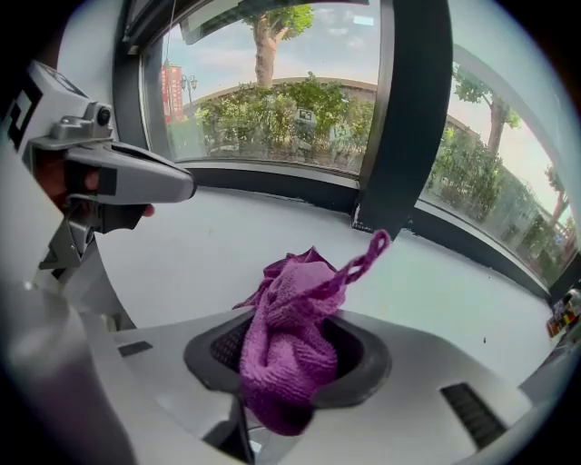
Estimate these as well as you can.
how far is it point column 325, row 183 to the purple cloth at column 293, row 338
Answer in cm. roughly 22.5 centimetres
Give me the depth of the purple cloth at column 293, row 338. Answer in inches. roughly 2.8 inches
